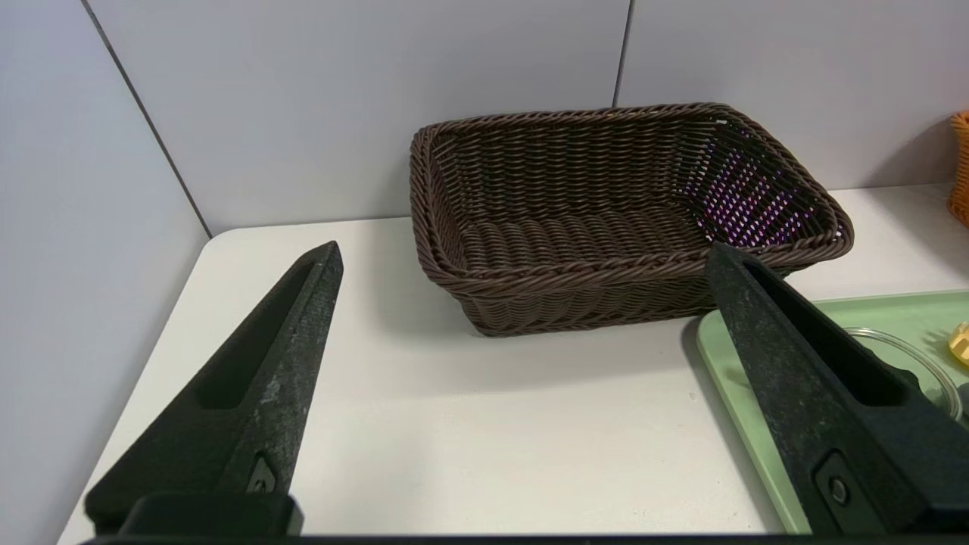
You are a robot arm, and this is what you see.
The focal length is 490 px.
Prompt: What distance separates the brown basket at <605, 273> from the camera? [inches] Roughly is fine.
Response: The brown basket at <605, 273> is at a depth of 12 in.

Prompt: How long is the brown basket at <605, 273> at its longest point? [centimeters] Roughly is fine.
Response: The object referred to as the brown basket at <605, 273> is roughly 30 cm long.

